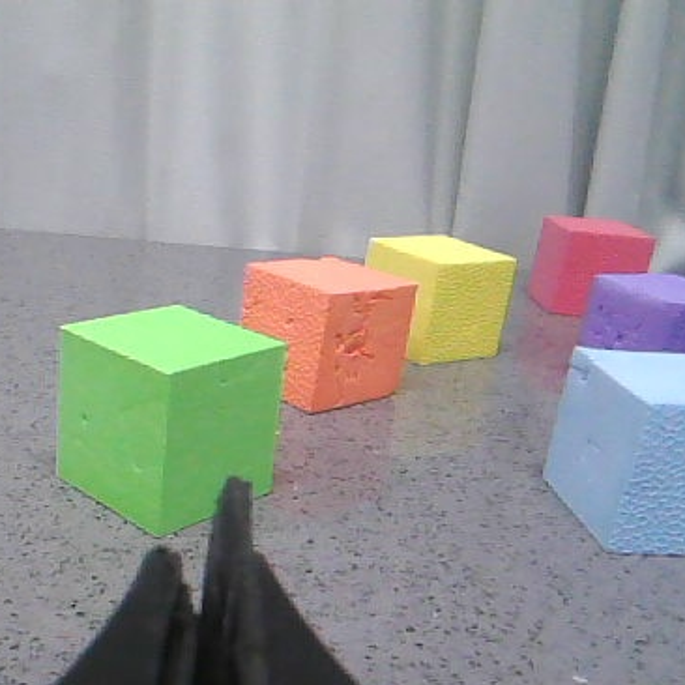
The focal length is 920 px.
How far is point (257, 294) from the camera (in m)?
0.46
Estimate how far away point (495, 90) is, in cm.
72.7
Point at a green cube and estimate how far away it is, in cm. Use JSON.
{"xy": [167, 416], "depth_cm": 30.4}
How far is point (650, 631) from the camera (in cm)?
29.4
